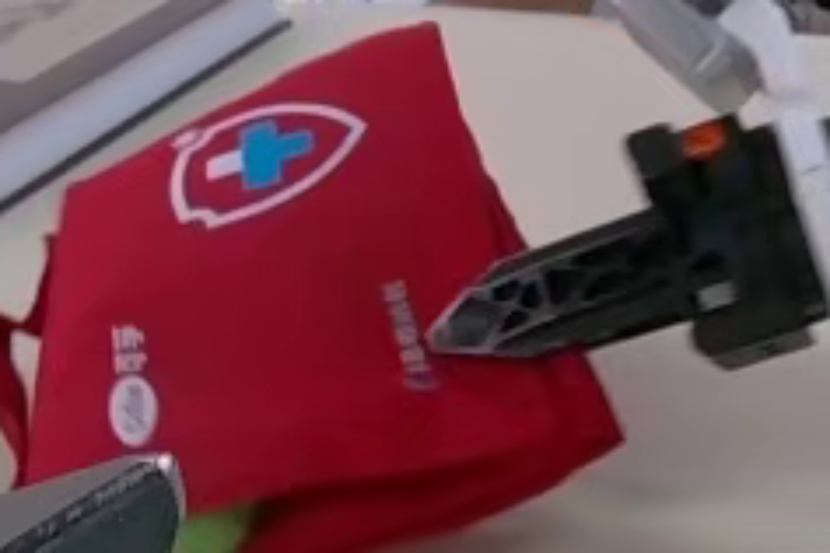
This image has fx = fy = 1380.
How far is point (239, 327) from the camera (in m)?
0.37
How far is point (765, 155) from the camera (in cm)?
33.2
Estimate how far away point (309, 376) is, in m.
0.36
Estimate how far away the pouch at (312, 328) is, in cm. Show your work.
Actual size ~ 14.7 cm
Edges: (15, 467), (517, 234)
Size in the image = sqrt((517 - 15)**2 + (467 - 234)**2) = 553 px
Depth = focal length * actual size / size in the image = 1380 * 14.7 / 553 = 36.7 cm
